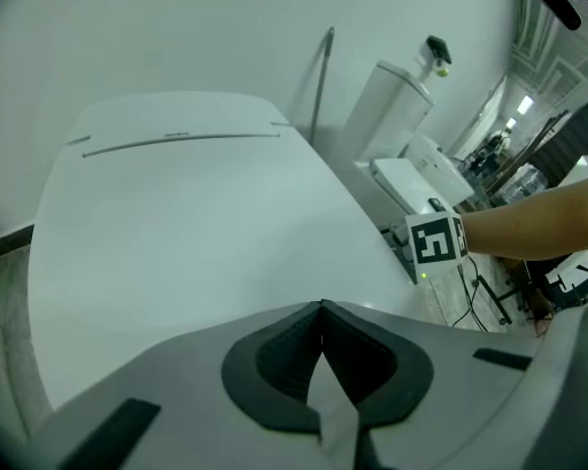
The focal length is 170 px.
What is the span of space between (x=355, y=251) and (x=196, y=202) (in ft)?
0.611

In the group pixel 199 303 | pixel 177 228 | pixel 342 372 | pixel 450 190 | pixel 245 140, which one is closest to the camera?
pixel 342 372

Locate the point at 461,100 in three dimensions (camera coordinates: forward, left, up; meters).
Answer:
(1.069, -1.856, 1.490)

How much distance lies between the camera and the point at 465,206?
1.579 meters

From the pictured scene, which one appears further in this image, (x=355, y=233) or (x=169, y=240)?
(x=355, y=233)

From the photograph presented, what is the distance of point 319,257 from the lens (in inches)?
7.26

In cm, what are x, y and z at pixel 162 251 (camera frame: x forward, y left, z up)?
(13.7, 11.5, -1.6)

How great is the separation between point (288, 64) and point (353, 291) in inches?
28.13

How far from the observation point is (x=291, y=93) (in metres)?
0.555

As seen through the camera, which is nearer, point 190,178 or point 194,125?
point 190,178

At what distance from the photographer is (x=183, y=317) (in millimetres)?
120

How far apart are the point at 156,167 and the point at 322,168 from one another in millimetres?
234

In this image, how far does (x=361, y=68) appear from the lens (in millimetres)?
533

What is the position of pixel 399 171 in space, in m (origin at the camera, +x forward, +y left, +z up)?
(0.537, -0.381, 0.227)

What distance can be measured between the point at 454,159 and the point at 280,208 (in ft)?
15.911

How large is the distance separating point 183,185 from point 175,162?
41 mm

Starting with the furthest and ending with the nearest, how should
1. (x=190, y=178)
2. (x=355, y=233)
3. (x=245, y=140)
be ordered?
1. (x=245, y=140)
2. (x=355, y=233)
3. (x=190, y=178)

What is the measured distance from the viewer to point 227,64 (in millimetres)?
378

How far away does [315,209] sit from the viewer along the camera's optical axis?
218 mm

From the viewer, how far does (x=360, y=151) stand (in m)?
0.520

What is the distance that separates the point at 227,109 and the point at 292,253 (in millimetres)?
300

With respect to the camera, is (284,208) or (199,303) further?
(284,208)

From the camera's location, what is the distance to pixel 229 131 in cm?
24.3
